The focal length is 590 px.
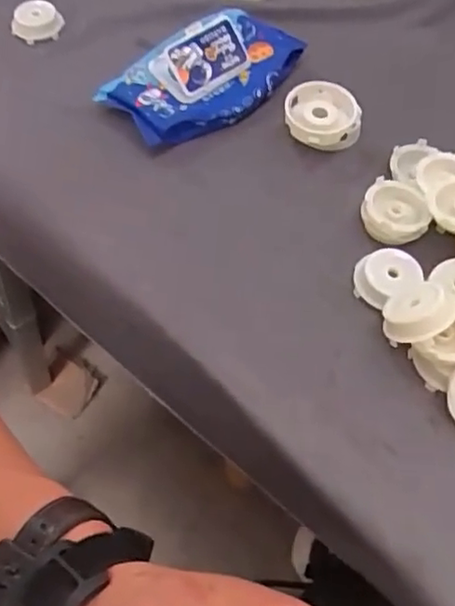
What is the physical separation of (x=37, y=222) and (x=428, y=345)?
0.33 metres

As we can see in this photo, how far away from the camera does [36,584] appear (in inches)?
10.02

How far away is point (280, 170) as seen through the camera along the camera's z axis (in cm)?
54.9

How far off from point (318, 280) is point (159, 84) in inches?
9.66

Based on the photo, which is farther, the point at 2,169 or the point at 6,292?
the point at 6,292

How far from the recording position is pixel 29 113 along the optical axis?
574 mm

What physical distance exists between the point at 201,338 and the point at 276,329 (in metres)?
0.06

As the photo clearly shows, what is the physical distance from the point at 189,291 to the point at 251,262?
0.193 feet

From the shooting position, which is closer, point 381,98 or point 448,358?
point 448,358

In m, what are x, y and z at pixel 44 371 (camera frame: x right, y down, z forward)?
(-0.341, 0.127, 1.099)

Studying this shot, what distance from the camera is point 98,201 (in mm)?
519

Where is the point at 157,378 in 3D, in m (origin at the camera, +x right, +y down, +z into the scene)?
(-0.060, 0.063, 0.510)

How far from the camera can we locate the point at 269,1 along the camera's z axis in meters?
0.65

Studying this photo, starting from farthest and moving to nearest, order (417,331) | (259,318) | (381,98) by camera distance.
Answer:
(381,98) > (259,318) > (417,331)

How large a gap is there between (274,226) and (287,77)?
0.19 metres

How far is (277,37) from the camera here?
586 millimetres

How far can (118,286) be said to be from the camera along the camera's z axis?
466mm

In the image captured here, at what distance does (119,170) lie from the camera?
0.54 m

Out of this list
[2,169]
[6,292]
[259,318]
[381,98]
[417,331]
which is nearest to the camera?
[417,331]

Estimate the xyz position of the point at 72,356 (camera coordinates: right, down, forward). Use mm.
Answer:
(-298, 100, 1130)

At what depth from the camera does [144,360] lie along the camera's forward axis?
1.657 feet

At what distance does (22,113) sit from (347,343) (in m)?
0.39

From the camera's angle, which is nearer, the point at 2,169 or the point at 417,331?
the point at 417,331
